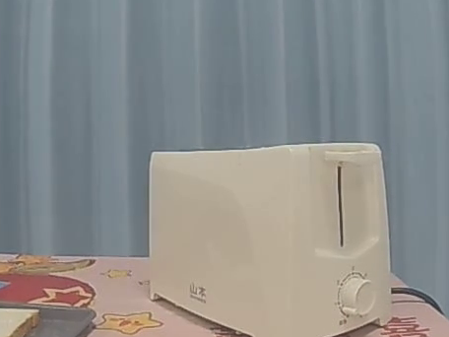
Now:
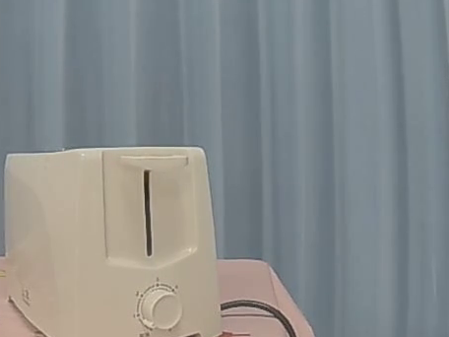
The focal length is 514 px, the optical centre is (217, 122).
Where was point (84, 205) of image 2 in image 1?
[295, 198]
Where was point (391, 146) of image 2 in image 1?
[447, 145]
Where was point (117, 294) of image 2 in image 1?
[321, 284]
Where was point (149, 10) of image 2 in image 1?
[211, 11]
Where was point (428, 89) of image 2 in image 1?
out of view
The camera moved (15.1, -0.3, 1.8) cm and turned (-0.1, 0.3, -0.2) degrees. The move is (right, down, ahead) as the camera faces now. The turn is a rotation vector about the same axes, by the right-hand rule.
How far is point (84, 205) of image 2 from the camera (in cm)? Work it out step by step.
In image 1: (295, 198)
Lens distortion: small
With the camera's turn undone = (295, 198) rotated by (0.1, -0.3, 0.2) degrees = (292, 197)
Disparity in x = 292 - 84 = 208 px
Pixels from centre = 292 - 217 = 75 px
Depth = (focal length * move right - pixels from centre * move ahead) / disparity = (514 * 15.1 - 75 * 1.8) / 208 = (7761.4 - 135) / 208 = 7626.4 / 208 = 36.7 cm
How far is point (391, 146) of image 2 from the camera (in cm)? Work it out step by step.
In image 1: (447, 145)
Lens distortion: too large to triangulate
Depth ≈ 123.2 cm
